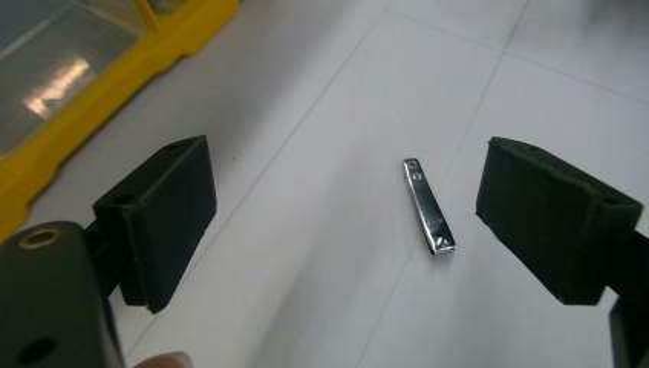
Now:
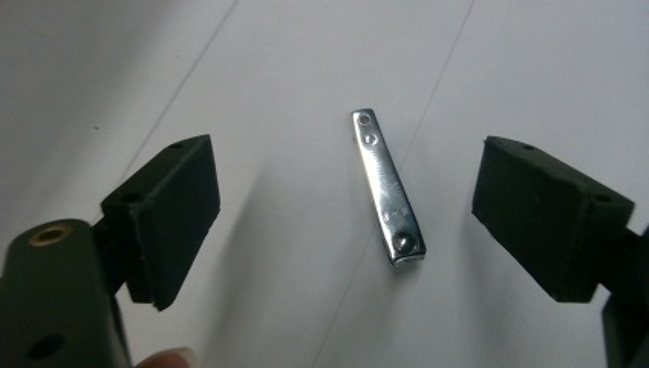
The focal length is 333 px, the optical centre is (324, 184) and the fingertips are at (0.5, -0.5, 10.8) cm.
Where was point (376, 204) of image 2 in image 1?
[421, 216]
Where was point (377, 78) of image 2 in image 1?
[420, 140]
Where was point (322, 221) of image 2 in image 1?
[383, 227]
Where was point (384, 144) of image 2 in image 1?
[425, 180]
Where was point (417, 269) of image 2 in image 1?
[449, 260]
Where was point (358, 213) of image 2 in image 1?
[408, 224]
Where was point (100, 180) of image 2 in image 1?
[233, 192]
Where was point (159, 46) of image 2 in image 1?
[276, 111]
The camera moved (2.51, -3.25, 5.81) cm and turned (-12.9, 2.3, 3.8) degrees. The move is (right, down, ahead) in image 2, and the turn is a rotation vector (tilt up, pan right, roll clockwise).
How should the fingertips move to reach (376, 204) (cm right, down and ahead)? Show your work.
Same point in image 1: (421, 216)
Lens distortion: small
With the camera's turn undone = (421, 216) rotated by (12.9, -2.3, -3.8) degrees = (407, 135)
Shift in y = 135 - 204 = -69 px
Pixels from centre = 135 - 184 = -49 px
Depth = (focal length · move down - pixels from centre · move ahead) / shift = (333 · (-3.25) - (-49) · 5.81) / (-69) = (-1082.25 - (-284.69)) / (-69) = -797.56 / (-69) = 11.6 cm
Right of the camera = (x - centre x) · depth / focal length = (376 - 324) · 11.6 / 333 = 1.8 cm
Down from the camera = (y - centre y) · depth / focal length = (204 - 184) · 11.6 / 333 = 0.7 cm
Offset = (right, down, depth) - fingertips = (1.8, 0.7, 11.6) - (0.5, -0.5, 10.8) = (1.3, 1.2, 0.8) cm
Between the fingers? maybe
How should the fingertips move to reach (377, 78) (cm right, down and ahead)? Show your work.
Same point in image 1: (420, 140)
Lens distortion: small
With the camera's turn undone = (420, 140) rotated by (12.9, -2.3, -3.8) degrees = (405, 55)
Shift in x = 405 - 377 = 28 px
Pixels from centre = 405 - 324 = 81 px
Depth = (focal length · move right - pixels from centre · move ahead) / shift = (333 · 2.51 - 81 · 5.81) / 28 = (835.83 - 470.61) / 28 = 365.22 / 28 = 13.0 cm
Right of the camera = (x - centre x) · depth / focal length = (377 - 324) · 13.0 / 333 = 2.1 cm
Down from the camera = (y - centre y) · depth / focal length = (78 - 184) · 13.0 / 333 = -4.1 cm
Offset = (right, down, depth) - fingertips = (2.1, -4.1, 13.0) - (0.5, -0.5, 10.8) = (1.6, -3.6, 2.2) cm
Between the fingers? no
